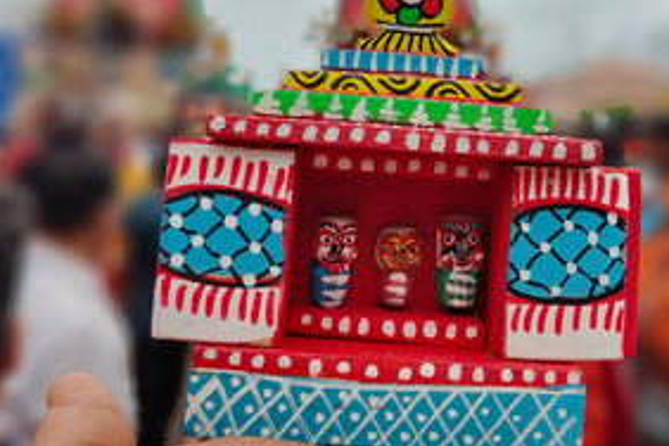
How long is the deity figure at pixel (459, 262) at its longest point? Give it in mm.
16 millimeters
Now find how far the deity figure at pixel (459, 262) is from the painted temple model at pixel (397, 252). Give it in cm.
1.1 centimeters
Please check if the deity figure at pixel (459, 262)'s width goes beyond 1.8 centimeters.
Nope
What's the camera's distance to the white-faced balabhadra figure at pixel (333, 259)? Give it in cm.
29.8 centimeters
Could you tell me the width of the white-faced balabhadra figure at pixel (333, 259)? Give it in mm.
7 millimeters
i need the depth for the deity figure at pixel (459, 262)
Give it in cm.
30.3 centimeters
